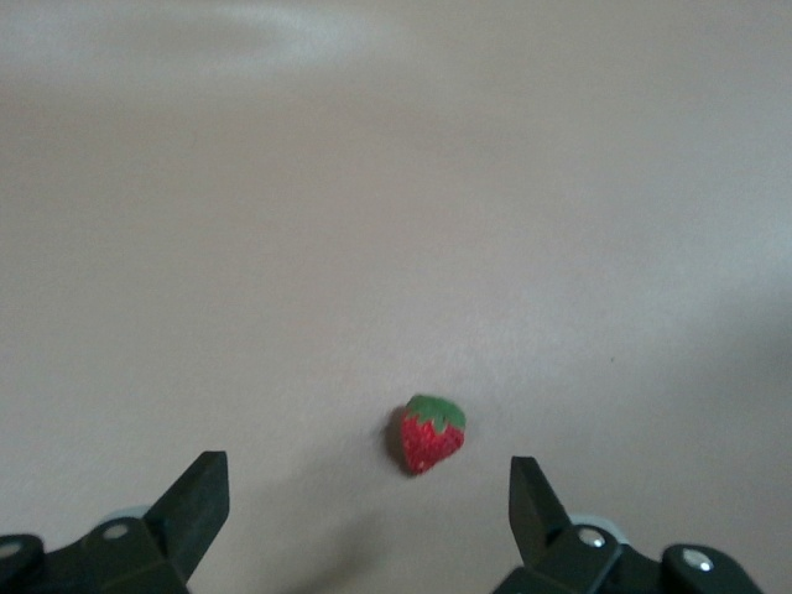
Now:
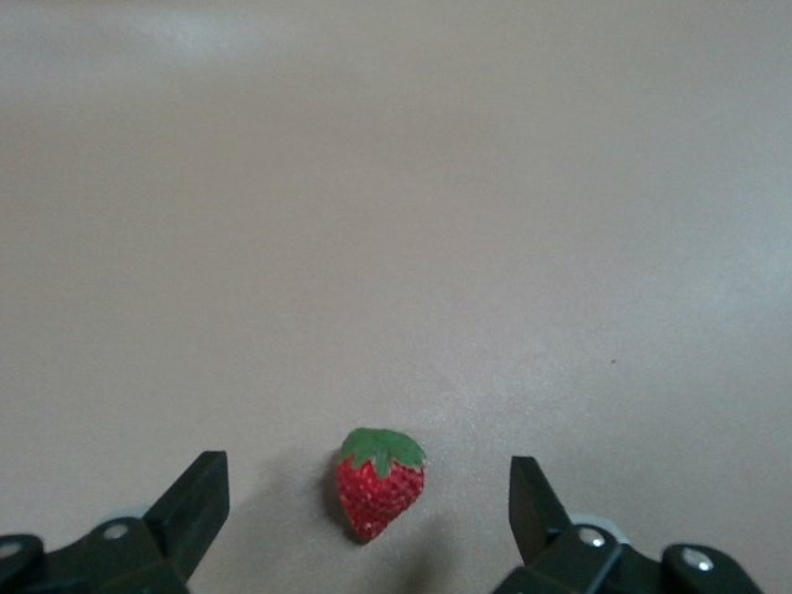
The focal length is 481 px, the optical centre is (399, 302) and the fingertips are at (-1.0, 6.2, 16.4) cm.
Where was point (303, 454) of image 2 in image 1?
[373, 408]
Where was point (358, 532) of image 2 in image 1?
[412, 468]
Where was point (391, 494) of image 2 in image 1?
[443, 445]
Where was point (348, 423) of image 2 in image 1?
[408, 388]
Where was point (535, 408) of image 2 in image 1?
[546, 391]
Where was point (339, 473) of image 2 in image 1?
[405, 426]
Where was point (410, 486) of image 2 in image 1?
[455, 441]
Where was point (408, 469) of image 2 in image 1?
[456, 429]
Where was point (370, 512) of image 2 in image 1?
[425, 456]
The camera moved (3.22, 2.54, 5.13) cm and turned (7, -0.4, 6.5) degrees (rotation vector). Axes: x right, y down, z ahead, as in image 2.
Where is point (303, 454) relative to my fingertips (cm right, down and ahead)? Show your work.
In image 1: (373, 408)
Lens distortion: small
With the camera's turn undone = (373, 408) rotated by (-7, 0.4, -6.5) degrees = (392, 474)
Parallax in x = 392 - 303 = 89 px
Pixels from centre = 392 - 399 = -7 px
Depth = (focal length · move right - pixels from centre · move ahead) / parallax = (481 · 3.22 - (-7) · 5.13) / 89 = (1548.82 - (-35.91)) / 89 = 1584.73 / 89 = 17.8 cm
Right of the camera = (x - centre x) · depth / focal length = (303 - 399) · 17.8 / 481 = -3.6 cm
Down from the camera = (y - centre y) · depth / focal length = (454 - 302) · 17.8 / 481 = 5.6 cm
Offset = (right, down, depth) - fingertips = (-3.6, 5.6, 17.8) - (-1.0, 6.2, 16.4) = (-2.6, -0.6, 1.4) cm
Between the fingers? no
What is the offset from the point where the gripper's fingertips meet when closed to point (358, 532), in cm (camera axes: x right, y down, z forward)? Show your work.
In image 1: (412, 468)
Lens distortion: small
With the camera's turn undone = (412, 468) rotated by (-7, 0.4, -6.5) degrees = (439, 534)
Parallax in x = 439 - 358 = 81 px
Pixels from centre = 439 - 399 = 40 px
Depth = (focal length · move right - pixels from centre · move ahead) / parallax = (481 · 3.22 - 40 · 5.13) / 81 = (1548.82 - 205.2) / 81 = 1343.62 / 81 = 16.6 cm
Right of the camera = (x - centre x) · depth / focal length = (358 - 399) · 16.6 / 481 = -1.4 cm
Down from the camera = (y - centre y) · depth / focal length = (532 - 302) · 16.6 / 481 = 7.9 cm
Offset = (right, down, depth) - fingertips = (-1.4, 7.9, 16.6) - (-1.0, 6.2, 16.4) = (-0.4, 1.7, 0.2) cm
Between the fingers? maybe
